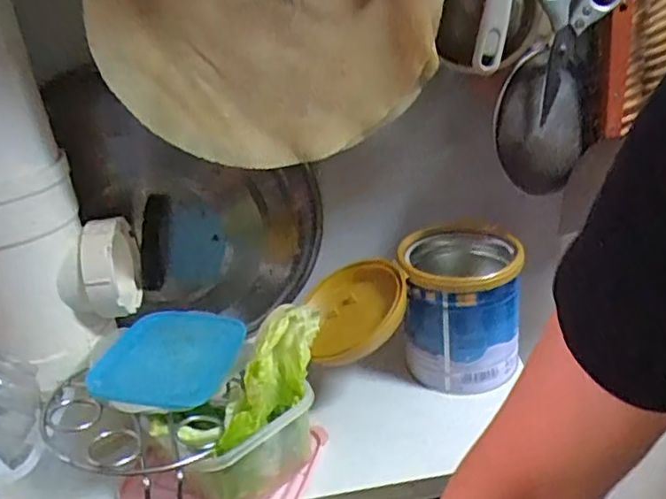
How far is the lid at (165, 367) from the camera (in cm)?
58.8
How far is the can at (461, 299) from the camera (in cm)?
70.3
